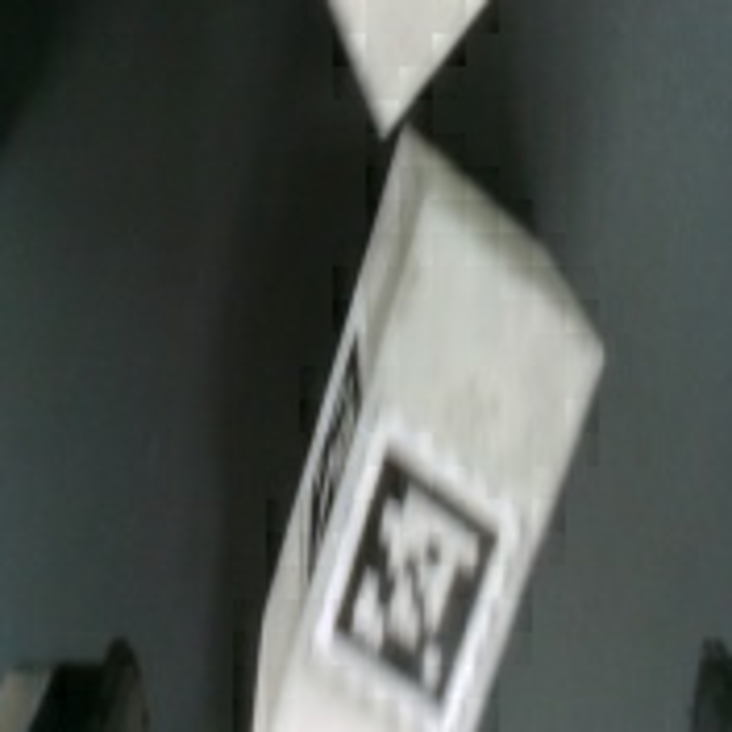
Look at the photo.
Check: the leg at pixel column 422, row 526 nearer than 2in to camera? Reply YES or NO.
NO

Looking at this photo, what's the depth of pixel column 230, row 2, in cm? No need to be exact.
roughly 11cm

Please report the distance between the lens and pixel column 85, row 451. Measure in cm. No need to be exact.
roughly 12cm

